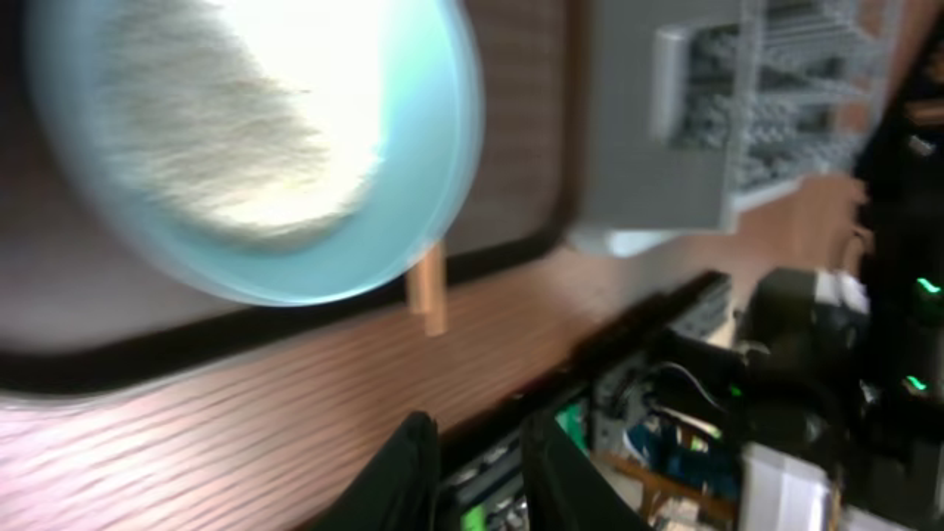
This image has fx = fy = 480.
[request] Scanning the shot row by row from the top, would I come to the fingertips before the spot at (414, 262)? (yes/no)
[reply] No.
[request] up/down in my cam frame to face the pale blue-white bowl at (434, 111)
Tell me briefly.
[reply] Up in the wrist-cam view.
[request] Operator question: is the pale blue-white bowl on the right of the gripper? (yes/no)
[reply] no
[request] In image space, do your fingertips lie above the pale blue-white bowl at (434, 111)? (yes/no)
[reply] No.
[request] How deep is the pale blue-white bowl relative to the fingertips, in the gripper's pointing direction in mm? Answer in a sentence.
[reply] It's 131 millimeters.
